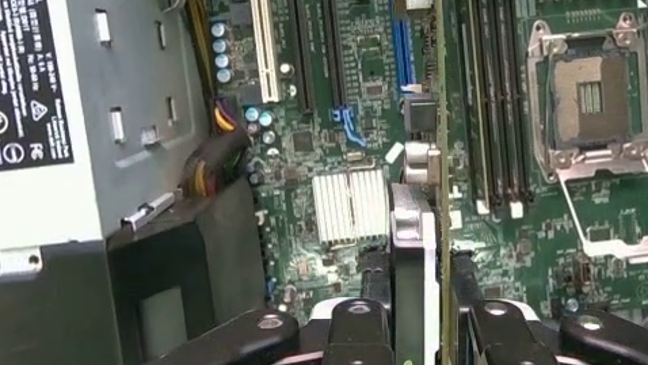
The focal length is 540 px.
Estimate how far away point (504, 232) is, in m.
0.342
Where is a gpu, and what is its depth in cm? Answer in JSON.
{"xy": [420, 238], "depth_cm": 13.8}
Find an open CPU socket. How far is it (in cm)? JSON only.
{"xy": [586, 94], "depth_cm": 33.5}
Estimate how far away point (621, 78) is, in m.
0.334
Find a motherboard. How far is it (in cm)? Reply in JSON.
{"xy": [346, 168], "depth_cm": 33.3}
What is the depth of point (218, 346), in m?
0.091
